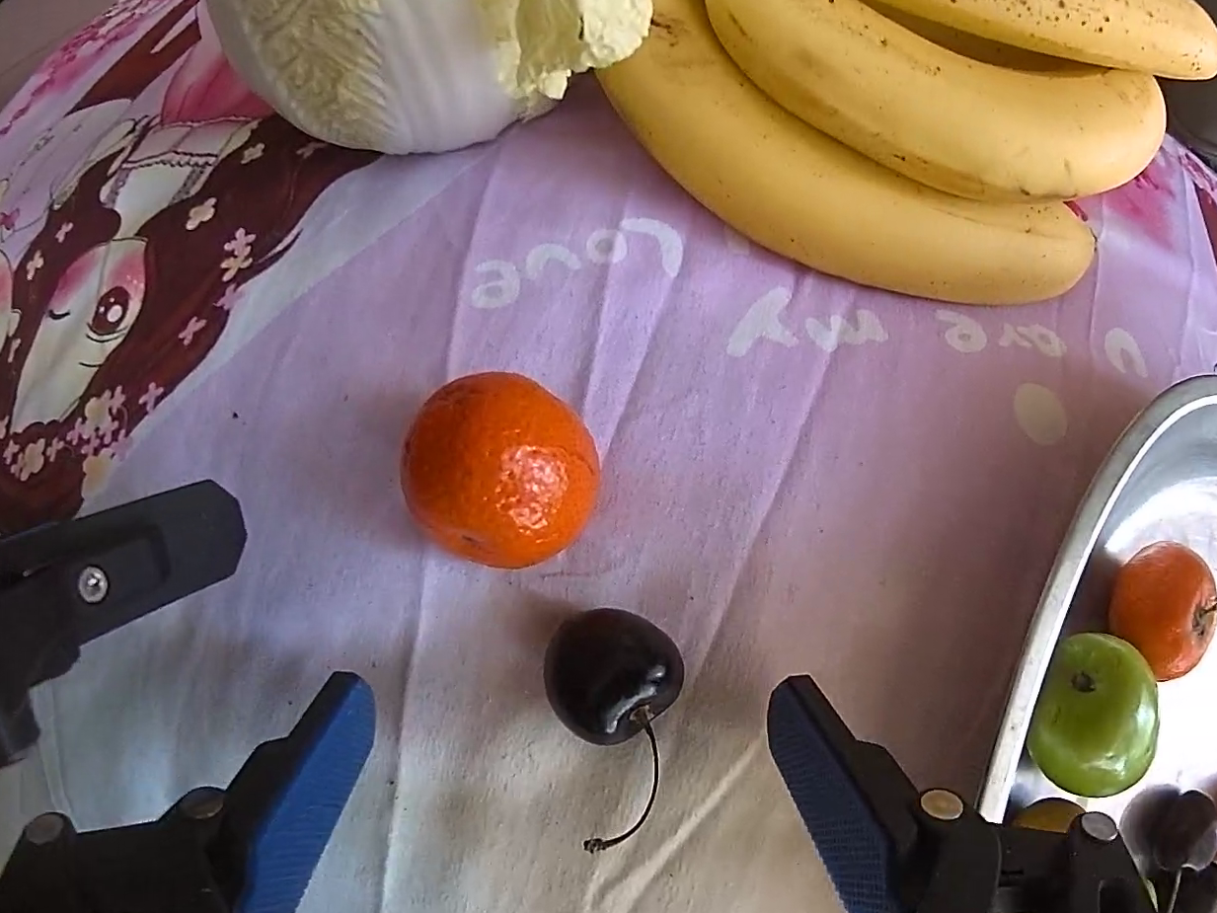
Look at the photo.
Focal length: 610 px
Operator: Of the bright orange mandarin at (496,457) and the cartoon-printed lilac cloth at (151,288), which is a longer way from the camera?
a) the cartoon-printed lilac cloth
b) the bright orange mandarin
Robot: a
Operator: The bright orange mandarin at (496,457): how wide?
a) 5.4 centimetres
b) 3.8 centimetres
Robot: b
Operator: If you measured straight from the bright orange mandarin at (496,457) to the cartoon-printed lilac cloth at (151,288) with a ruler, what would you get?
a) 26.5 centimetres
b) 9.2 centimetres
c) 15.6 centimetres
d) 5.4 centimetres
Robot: c
